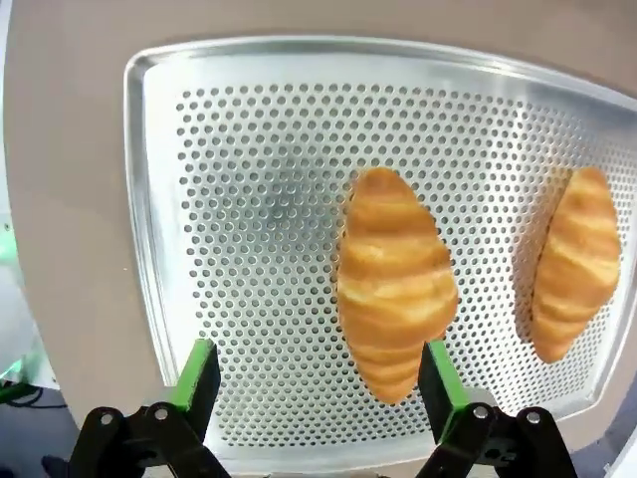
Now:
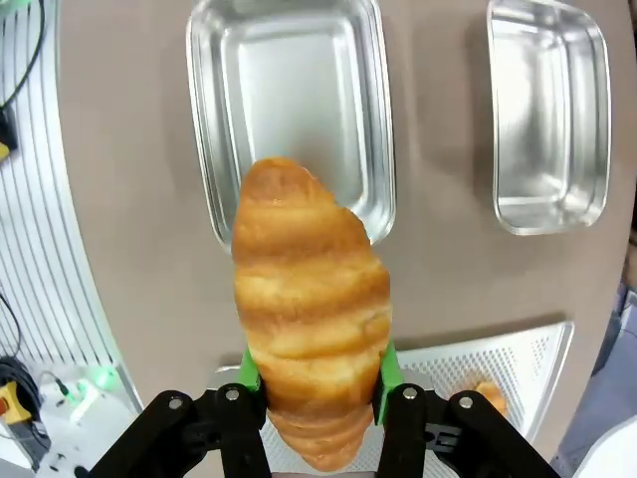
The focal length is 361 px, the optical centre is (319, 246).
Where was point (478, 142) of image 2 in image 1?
out of view
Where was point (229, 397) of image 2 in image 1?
on the gripper
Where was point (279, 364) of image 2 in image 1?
moved
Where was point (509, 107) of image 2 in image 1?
out of view
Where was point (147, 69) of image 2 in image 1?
out of view
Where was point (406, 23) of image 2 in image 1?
out of view
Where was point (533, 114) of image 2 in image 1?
out of view
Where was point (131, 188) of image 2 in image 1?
out of view
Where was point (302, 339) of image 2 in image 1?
moved
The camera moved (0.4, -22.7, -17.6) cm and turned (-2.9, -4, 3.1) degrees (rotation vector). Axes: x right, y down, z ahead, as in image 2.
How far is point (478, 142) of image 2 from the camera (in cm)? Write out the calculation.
Same point in image 1: out of view, so can't triangulate
Estimated depth ≈ 28.1 cm
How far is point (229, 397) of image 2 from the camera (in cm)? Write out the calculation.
Same point in image 1: it moves with the camera, so can't triangulate
Estimated depth ≈ 10.0 cm
